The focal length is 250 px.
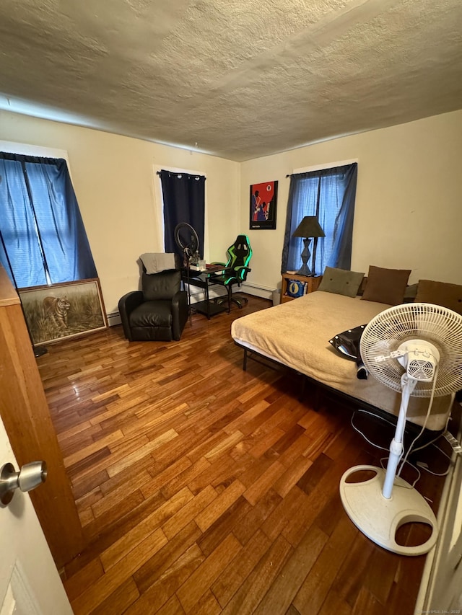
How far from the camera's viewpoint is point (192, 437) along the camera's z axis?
175 cm

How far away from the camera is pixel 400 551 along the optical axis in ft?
3.65

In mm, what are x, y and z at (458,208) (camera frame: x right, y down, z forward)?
(2439, -1067, 2625)

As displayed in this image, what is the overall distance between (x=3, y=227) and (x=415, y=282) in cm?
472

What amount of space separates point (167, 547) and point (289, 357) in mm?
1300

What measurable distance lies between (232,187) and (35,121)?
9.66 feet

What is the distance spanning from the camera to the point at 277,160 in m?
4.07

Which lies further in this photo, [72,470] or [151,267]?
[151,267]

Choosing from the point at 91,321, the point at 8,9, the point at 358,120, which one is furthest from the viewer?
the point at 91,321

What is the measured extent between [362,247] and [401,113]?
4.79 ft

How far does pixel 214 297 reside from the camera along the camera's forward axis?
4.75m

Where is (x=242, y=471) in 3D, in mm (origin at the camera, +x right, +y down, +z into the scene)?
(73, 1006, 1505)

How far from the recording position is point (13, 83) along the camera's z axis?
199cm

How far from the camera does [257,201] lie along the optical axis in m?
4.52

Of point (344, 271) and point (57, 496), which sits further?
point (344, 271)

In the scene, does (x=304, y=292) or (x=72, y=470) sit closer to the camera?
(x=72, y=470)

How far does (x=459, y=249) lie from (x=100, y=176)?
170 inches

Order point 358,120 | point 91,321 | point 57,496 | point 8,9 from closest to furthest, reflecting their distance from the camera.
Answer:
point 57,496 < point 8,9 < point 358,120 < point 91,321

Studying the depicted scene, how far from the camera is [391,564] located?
109 cm

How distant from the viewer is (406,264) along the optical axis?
305 cm

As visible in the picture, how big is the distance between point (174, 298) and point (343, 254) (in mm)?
2444

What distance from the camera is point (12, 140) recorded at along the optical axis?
256 cm

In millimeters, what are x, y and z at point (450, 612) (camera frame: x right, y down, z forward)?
(661, 922, 740)
